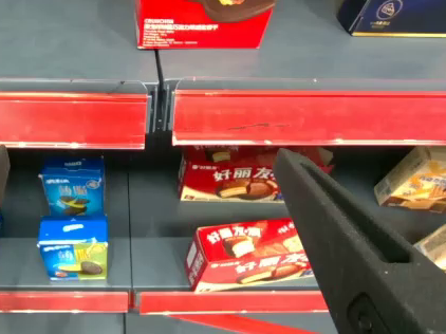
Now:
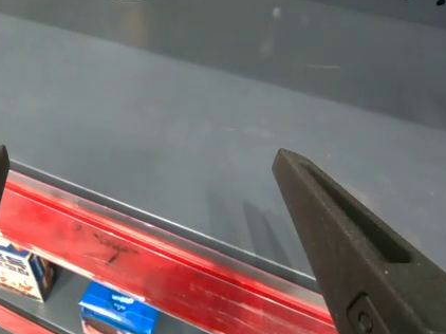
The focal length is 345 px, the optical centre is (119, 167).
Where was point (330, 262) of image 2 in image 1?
on the gripper
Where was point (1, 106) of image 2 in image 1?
out of view
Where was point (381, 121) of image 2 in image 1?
out of view
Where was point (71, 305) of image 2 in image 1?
out of view
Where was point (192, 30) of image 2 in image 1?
out of view
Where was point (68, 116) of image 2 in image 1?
out of view
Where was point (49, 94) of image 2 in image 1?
out of view
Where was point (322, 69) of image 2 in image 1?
out of view
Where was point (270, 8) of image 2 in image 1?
out of view
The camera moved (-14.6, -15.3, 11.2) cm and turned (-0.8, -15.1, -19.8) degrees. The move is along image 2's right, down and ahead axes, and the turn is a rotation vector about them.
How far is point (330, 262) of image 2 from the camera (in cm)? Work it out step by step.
Match in image 1: it moves with the camera, so can't triangulate
Estimated depth ≈ 9.1 cm
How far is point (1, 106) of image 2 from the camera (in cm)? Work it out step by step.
Match in image 1: out of view, so can't triangulate
Estimated depth ≈ 22.1 cm
